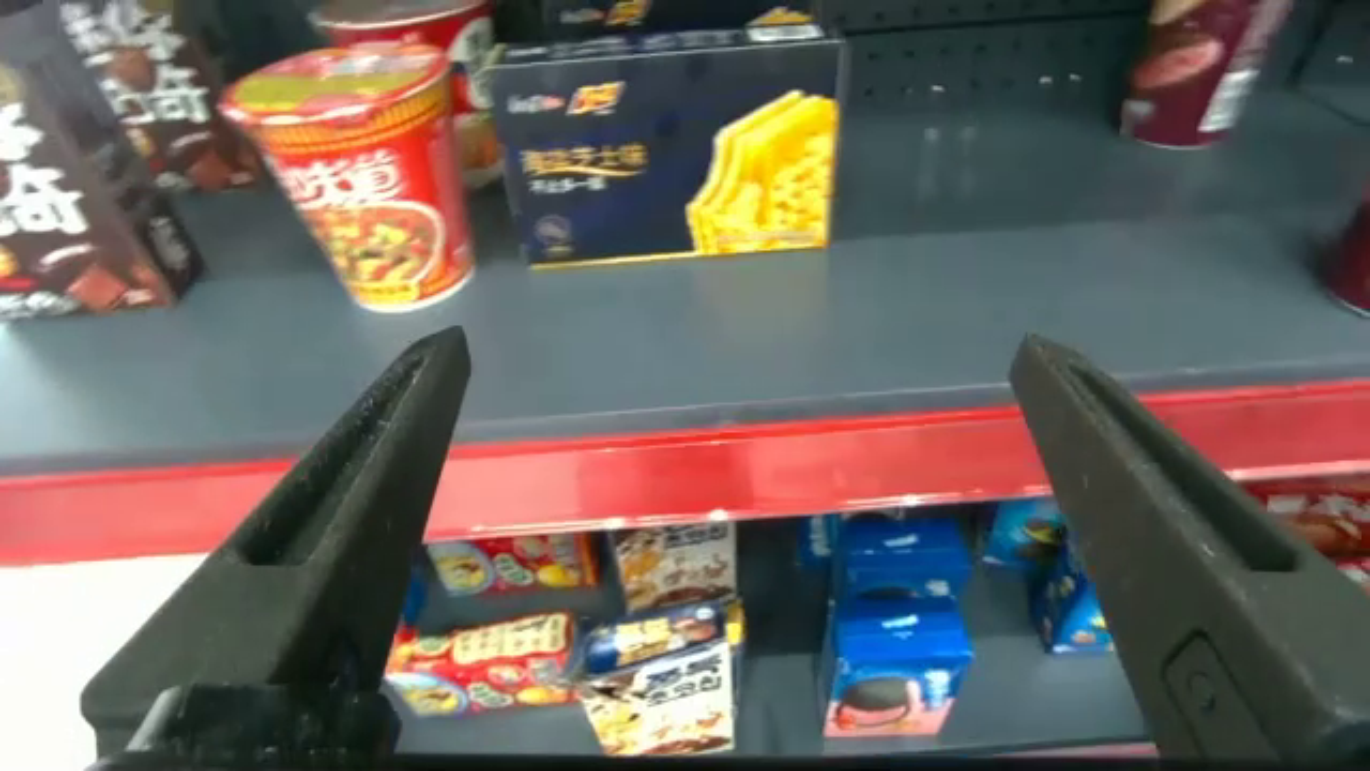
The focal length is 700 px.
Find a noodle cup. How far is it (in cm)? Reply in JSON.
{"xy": [364, 161], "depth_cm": 28.9}
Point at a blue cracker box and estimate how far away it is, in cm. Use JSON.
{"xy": [664, 140], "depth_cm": 32.3}
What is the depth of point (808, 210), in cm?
34.7
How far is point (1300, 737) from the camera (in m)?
0.06
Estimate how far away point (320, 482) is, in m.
0.09
